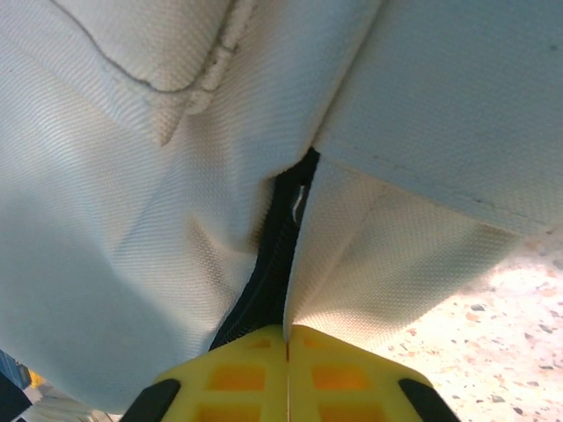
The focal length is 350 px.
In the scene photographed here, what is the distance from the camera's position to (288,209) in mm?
75

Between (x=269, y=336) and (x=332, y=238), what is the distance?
1.14 inches

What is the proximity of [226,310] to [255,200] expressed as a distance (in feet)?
0.13

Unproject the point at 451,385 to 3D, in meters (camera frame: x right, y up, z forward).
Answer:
(0.051, -0.052, 0.103)

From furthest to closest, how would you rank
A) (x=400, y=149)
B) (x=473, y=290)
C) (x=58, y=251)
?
(x=58, y=251), (x=473, y=290), (x=400, y=149)

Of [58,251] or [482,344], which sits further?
[58,251]

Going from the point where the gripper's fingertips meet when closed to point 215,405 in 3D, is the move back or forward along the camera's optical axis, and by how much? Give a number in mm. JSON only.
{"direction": "back", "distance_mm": 34}

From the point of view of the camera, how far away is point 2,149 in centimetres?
11.9

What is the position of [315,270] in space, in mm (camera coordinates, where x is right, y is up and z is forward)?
(7, -13, 79)

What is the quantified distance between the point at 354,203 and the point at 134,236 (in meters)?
0.07

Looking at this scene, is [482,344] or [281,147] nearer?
[281,147]

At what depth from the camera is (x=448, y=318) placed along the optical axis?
94 mm

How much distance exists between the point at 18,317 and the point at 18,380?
25.0 centimetres

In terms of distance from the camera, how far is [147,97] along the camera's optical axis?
0.07m

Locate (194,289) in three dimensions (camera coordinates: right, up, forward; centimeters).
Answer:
(-2.5, -2.1, 9.7)

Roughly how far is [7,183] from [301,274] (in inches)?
4.76

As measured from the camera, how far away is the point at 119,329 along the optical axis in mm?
144

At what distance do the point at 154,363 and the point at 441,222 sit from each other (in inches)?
5.12

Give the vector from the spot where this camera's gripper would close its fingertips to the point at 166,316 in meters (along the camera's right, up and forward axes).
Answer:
(-0.041, -0.001, 0.025)

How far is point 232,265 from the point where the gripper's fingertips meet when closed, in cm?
2.6

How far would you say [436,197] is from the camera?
62mm

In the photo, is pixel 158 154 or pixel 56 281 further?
pixel 56 281

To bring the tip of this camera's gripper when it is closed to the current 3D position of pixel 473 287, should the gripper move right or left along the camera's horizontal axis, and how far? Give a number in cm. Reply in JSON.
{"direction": "right", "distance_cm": 4.7}

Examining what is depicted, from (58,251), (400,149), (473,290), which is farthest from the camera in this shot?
(58,251)

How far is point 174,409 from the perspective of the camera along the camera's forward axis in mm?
55

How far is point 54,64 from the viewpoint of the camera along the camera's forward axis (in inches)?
3.02

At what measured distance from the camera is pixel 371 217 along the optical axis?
0.237 ft
